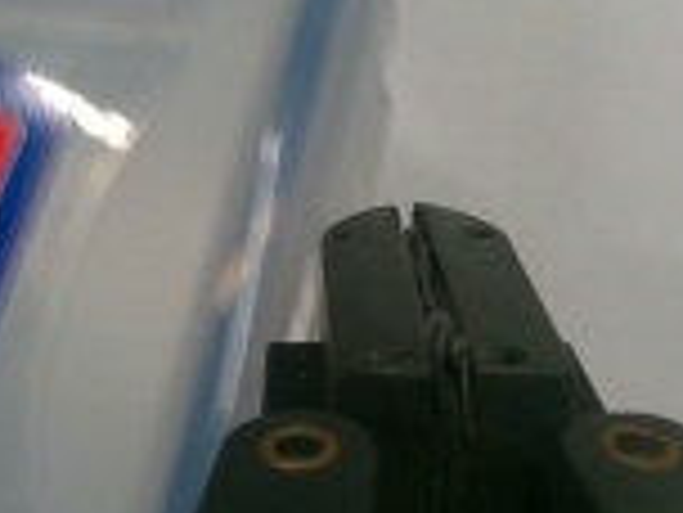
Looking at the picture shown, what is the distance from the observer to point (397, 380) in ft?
0.256

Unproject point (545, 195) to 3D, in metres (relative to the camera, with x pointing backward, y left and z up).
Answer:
(-0.151, -0.031, 0.009)

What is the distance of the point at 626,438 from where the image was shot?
0.240 feet

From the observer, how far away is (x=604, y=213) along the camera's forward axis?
0.149 meters

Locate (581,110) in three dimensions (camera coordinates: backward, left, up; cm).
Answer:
(-15.6, -3.8, 2.3)

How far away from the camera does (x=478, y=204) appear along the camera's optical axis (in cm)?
15.2

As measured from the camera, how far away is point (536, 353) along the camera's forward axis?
8.1 centimetres

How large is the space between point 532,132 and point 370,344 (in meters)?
0.083

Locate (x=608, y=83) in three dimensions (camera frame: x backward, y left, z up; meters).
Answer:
(-0.157, -0.043, 0.028)

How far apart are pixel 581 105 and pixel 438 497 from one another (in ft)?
0.308

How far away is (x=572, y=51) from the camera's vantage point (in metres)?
0.160

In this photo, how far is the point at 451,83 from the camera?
160mm

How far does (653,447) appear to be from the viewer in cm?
7.2

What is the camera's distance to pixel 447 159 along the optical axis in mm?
156
